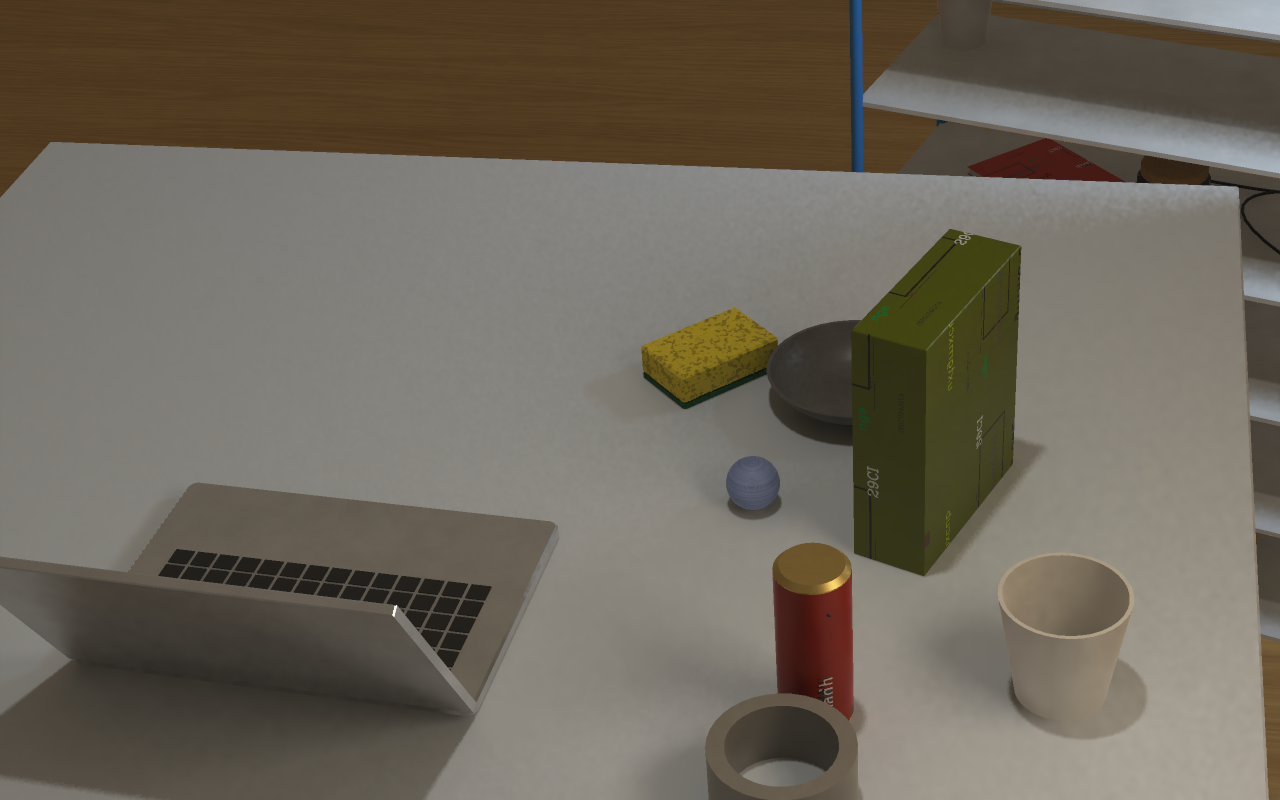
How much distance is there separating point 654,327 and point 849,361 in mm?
189

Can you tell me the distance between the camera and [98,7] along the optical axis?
4747 mm

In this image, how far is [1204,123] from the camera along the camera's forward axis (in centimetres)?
251.9

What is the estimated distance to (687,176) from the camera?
2.151 meters

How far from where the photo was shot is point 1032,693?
1.462 meters

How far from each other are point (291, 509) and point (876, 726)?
0.522 m

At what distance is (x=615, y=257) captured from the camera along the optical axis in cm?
202.8

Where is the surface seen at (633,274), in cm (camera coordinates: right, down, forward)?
(-0.6, -11.8, 200.0)

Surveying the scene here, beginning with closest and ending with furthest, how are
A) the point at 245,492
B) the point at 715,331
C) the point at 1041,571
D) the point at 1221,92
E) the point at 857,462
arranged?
the point at 1041,571, the point at 857,462, the point at 245,492, the point at 715,331, the point at 1221,92

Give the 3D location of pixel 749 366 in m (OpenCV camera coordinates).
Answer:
(0.094, -0.029, 1.829)

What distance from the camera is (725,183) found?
2.133 m

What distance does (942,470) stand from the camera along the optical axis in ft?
5.183

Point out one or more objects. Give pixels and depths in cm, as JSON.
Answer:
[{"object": "laptop", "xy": [298, 635], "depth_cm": 141.1}]

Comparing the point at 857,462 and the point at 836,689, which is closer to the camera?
the point at 836,689

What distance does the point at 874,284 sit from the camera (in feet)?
6.417

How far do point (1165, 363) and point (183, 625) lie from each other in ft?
2.849

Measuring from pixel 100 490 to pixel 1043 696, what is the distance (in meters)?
0.803

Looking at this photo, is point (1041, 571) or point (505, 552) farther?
point (505, 552)
